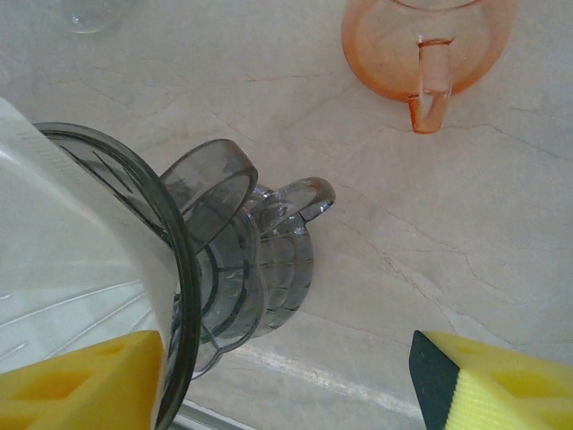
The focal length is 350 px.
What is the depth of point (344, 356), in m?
0.244
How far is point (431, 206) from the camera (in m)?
0.236
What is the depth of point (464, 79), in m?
0.232
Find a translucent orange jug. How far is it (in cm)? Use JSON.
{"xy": [434, 35], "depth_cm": 17.0}
